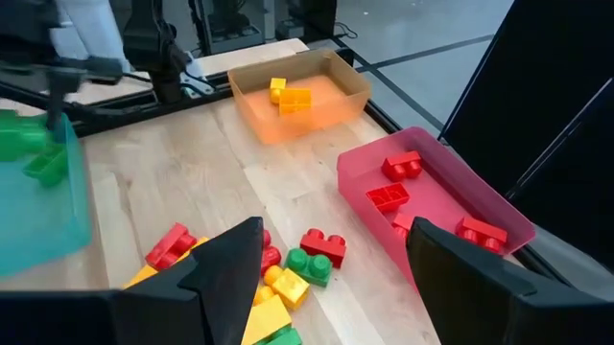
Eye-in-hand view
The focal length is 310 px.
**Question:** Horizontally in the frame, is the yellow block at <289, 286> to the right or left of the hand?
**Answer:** left

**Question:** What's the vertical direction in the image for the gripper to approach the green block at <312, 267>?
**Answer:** down

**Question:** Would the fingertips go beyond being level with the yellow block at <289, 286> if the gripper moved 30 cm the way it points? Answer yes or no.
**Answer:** yes

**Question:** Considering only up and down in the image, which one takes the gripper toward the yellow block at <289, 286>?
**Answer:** down

